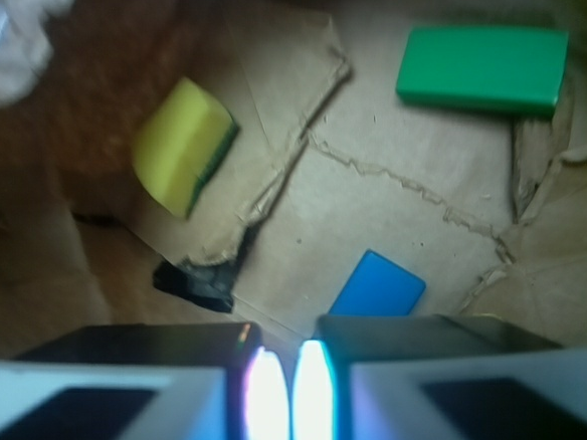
How far from the camera would you say the sponge at pixel (183, 144) is, in cm? No need to be exact. Answer in JSON.
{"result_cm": 16}
distance from camera to the spot at (236, 84), in cm? No need to be exact. Answer in JSON.
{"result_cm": 18}
Depth reading at the blue block at pixel (379, 284), in cm? No need to be exact. Answer in JSON.
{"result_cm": 15}
Give the range difference of the spot at (486, 180) relative to the green block at pixel (483, 69). In cm, please. No need to be exact. Answer in JSON.
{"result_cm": 2}
